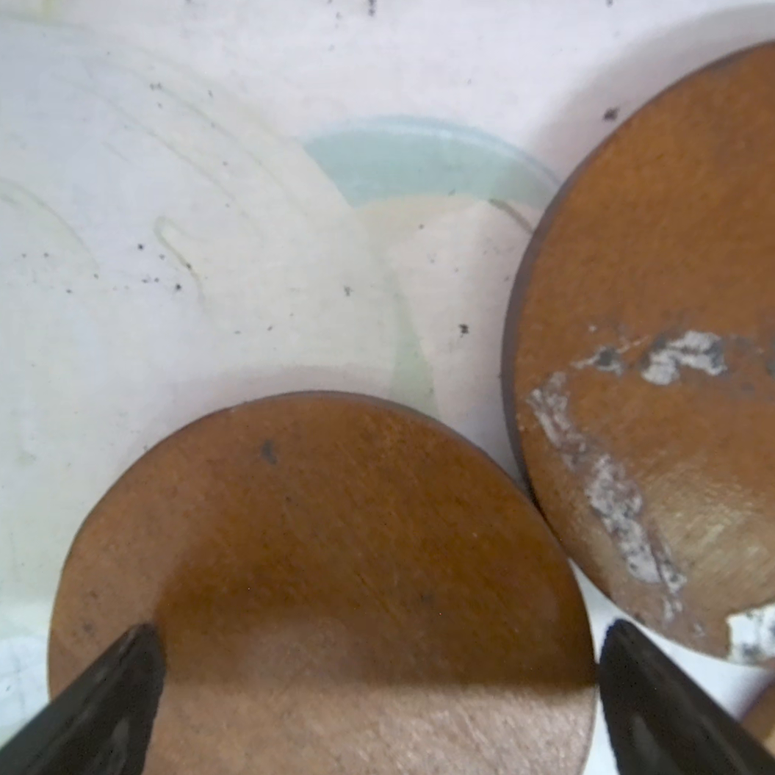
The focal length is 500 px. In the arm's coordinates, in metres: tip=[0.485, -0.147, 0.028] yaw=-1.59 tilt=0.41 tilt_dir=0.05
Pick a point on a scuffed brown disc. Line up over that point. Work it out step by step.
Scuffed brown disc: pixel (350, 577)
Going straight down, the gripper lands at: (379, 652)
Gap right in the picture: about -0.006 m
Gap up in the picture: about 0.015 m
Picture right, in the arm's axes = (cos(yaw), sin(yaw)) = (cos(-1.59), sin(-1.59)) = (-0.019, -1.000)
Picture up, in the arm's axes = (-sin(yaw), cos(yaw)) = (1.000, -0.019)
Move = gap right * picture right + gap up * picture up = -0.006 * (-0.019, -1.000) + 0.015 * (1.000, -0.019) = (0.015, 0.006) m
Target = tip + move = (0.485, -0.147) + (0.015, 0.006) = (0.500, -0.141) m
Length of the move = sqrt(0.015^2 + 0.006^2) = 0.016 m
Lined up to begin with (within 0.02 m)? 0.016 < 0.02, so yes
